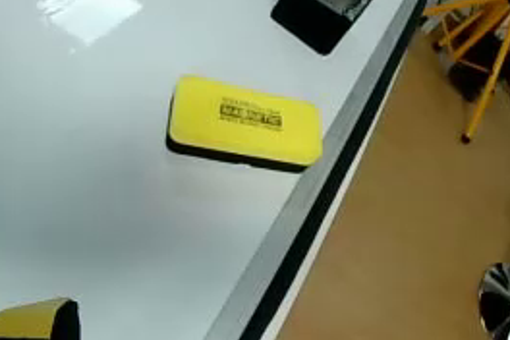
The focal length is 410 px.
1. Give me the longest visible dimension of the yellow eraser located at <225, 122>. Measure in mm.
Approximately 108 mm
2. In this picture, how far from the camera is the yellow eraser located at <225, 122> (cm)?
Approximately 27.2 cm
